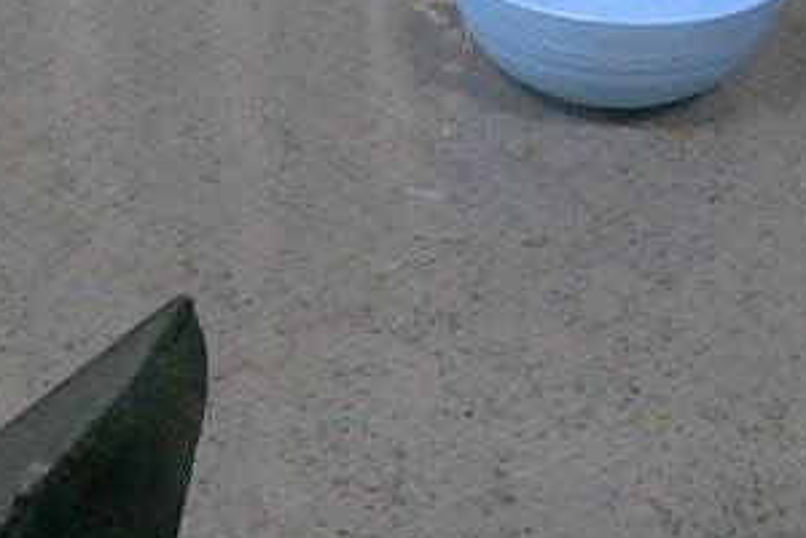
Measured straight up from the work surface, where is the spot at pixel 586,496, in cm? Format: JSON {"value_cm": 0.0}
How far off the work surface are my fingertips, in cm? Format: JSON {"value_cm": 14.4}
